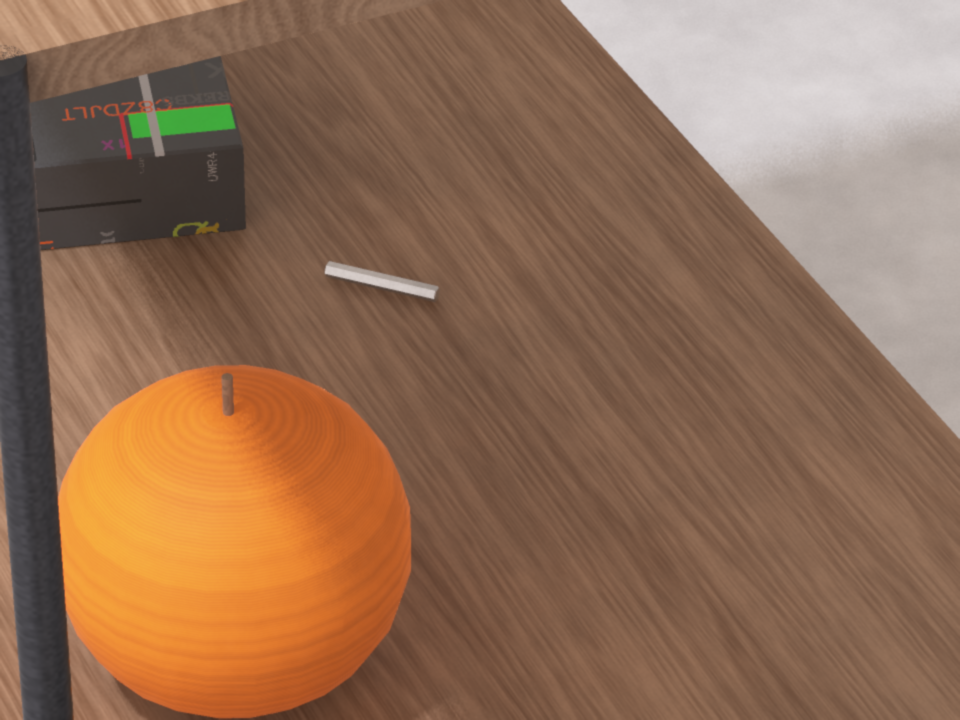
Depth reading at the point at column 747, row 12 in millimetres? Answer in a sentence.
In this image, the depth of the point at column 747, row 12 is roughly 1634 millimeters.
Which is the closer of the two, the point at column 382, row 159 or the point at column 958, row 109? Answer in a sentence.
Of the point at column 382, row 159 and the point at column 958, row 109, nearest the camera position is the point at column 382, row 159.
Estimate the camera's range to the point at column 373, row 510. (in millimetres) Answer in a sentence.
The image puts the point at column 373, row 510 at a depth of 839 millimeters.
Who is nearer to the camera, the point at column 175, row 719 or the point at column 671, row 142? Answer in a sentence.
Looking at the point at column 175, row 719 and the point at column 671, row 142, what sits nearer the lens is the point at column 175, row 719.
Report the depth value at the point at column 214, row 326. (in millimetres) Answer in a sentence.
In this image, the depth of the point at column 214, row 326 is roughly 987 millimeters.
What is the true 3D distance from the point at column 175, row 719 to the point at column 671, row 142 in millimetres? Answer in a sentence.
Measured point to point, the point at column 175, row 719 and the point at column 671, row 142 are 266 millimeters apart.
